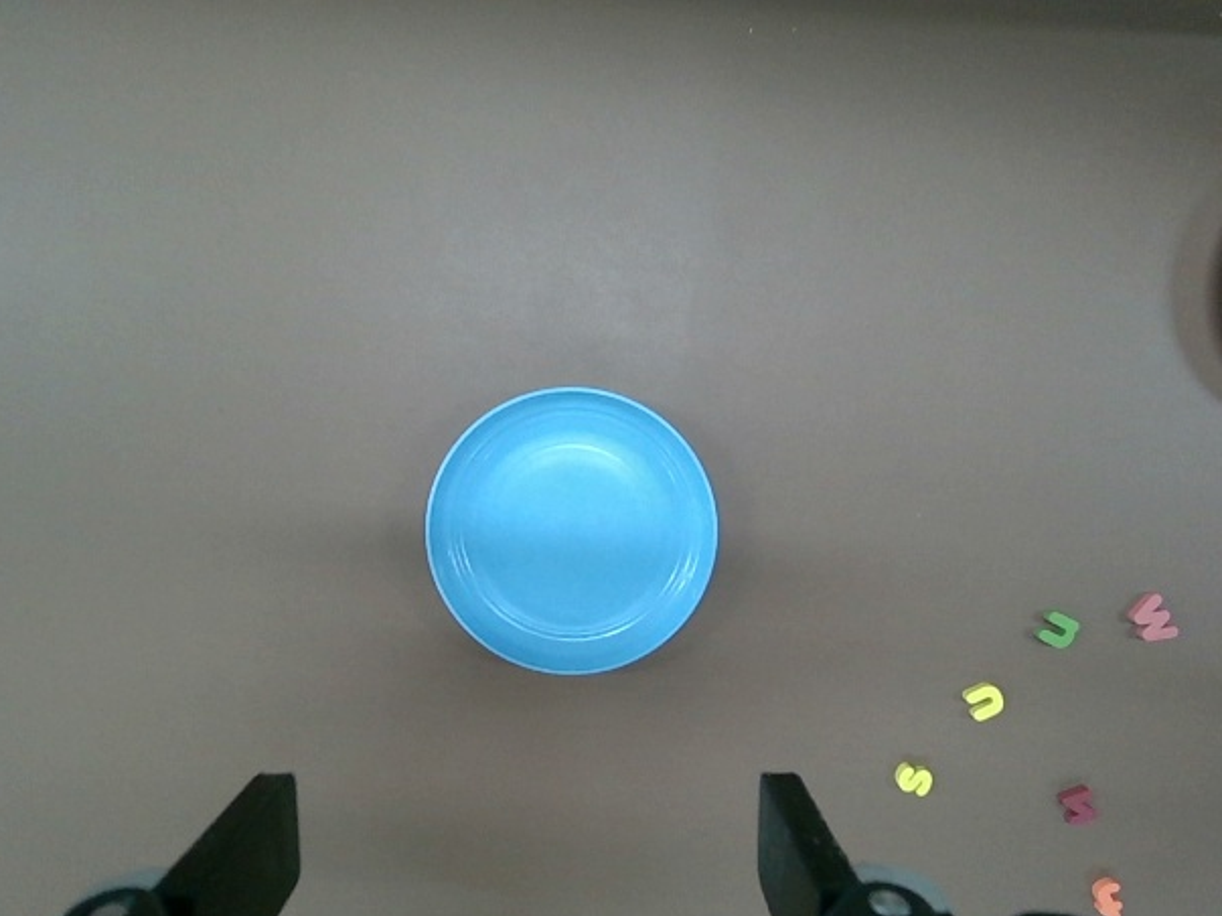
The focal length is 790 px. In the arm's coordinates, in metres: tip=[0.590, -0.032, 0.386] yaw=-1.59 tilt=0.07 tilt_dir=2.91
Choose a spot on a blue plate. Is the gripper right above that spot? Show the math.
Blue plate: pixel (570, 519)
Going straight down, the gripper lands at: (573, 498)
Offset right in the picture ~ -0.003 m
Offset up in the picture ~ -0.015 m
Picture right, in the arm's axes = (cos(yaw), sin(yaw)) = (cos(-1.59), sin(-1.59)) = (-0.019, -1.000)
Picture up, in the arm's axes = (-sin(yaw), cos(yaw)) = (1.000, -0.019)
Move = offset right * picture right + offset up * picture up = -0.003 * (-0.019, -1.000) + (-0.015) * (1.000, -0.019) = (-0.015, 0.003) m
New position = tip + move = (0.590, -0.032) + (-0.015, 0.003) = (0.575, -0.029) m
Length of the move = sqrt((-0.015)**2 + 0.003**2) = 0.015 m
Lined up (within 0.02 m)? 0.015 < 0.02, so yes
